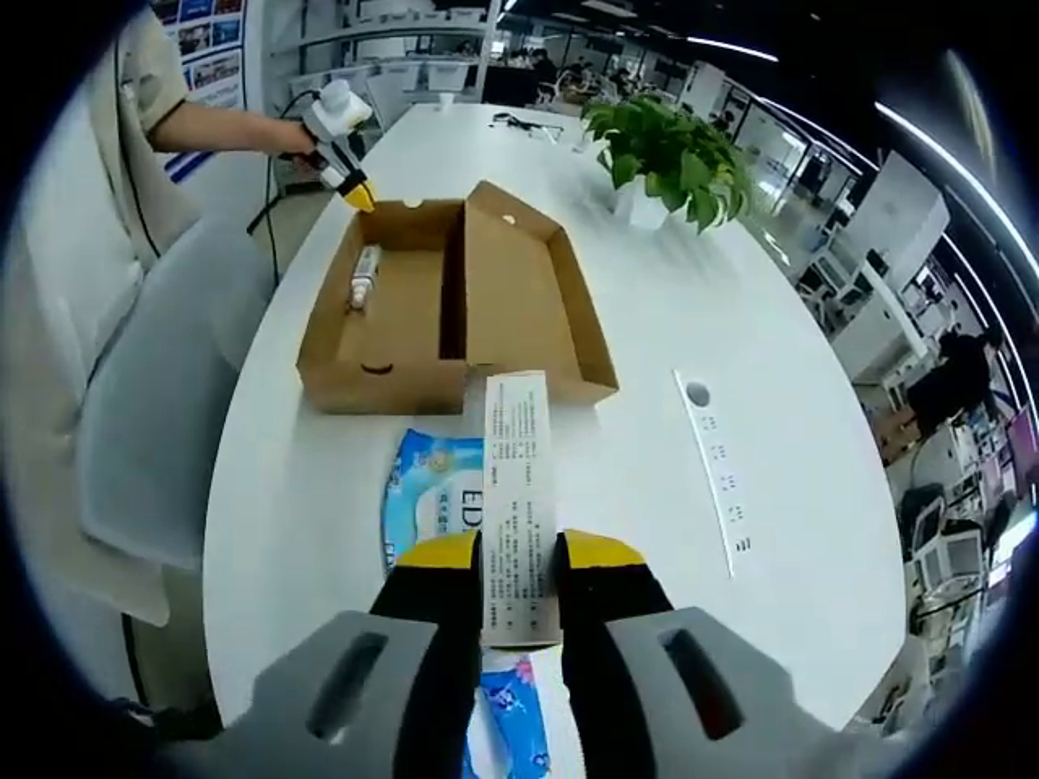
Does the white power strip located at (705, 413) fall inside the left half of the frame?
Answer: No
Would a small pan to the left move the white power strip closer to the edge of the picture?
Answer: Yes
